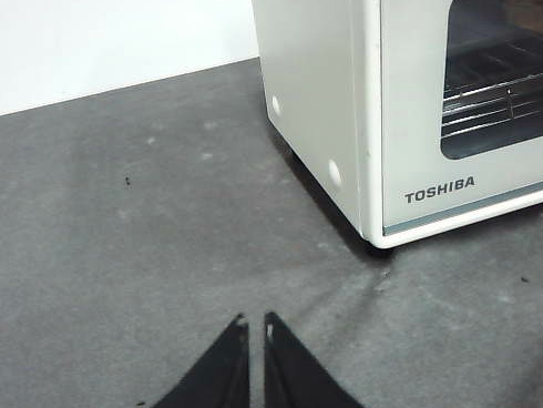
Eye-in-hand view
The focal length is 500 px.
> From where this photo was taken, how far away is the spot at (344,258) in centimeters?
32.9 centimetres.
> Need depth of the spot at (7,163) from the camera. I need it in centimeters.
53.6 centimetres.
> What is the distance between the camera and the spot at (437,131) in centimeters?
26.0 centimetres.
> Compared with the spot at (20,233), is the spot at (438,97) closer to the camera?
Yes.
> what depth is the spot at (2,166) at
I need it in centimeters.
52.8 centimetres.
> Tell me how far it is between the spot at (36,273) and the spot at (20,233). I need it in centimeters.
6.7 centimetres.
